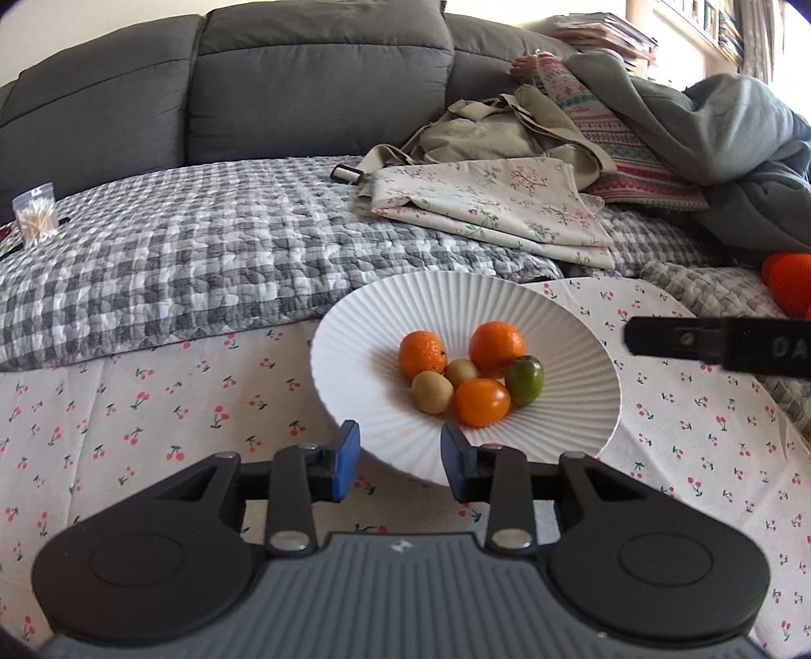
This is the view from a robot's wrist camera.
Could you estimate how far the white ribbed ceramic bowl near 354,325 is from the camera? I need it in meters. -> 0.280 m
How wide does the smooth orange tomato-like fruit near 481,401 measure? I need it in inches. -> 1.5 in
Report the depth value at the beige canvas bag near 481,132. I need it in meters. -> 0.597 m
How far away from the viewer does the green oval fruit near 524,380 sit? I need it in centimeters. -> 24.1 cm
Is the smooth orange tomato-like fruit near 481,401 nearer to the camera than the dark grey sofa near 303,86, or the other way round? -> the smooth orange tomato-like fruit
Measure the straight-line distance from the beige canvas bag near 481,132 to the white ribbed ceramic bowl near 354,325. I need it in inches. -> 20.4 in
